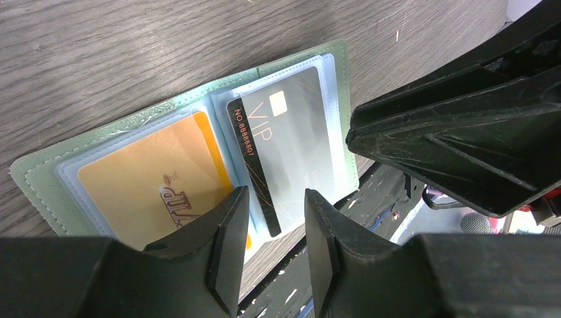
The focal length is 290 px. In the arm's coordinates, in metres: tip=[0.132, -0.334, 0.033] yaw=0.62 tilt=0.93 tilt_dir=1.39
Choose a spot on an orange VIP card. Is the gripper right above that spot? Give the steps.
Orange VIP card: at (155, 185)
Spot straight below the gripper: (262, 190)
Offset right in the picture ≈ -0.054 m
Offset up in the picture ≈ 0.015 m
Picture right, in the arm's axes = (cos(yaw), sin(yaw)) = (cos(0.62), sin(0.62)) = (0.814, 0.581)
Picture up, in the arm's axes = (-sin(yaw), cos(yaw)) = (-0.581, 0.814)
Move = offset right · picture right + offset up · picture up = -0.054 · (0.814, 0.581) + 0.015 · (-0.581, 0.814) = (-0.053, -0.019) m
Target = tip + move = (0.132, -0.334) + (-0.053, -0.019) = (0.079, -0.353) m
Length of the move = √((-0.053)² + (-0.019)²) = 0.056 m
Lined up (within 0.02 m)? 0.056 ≥ 0.02, so no
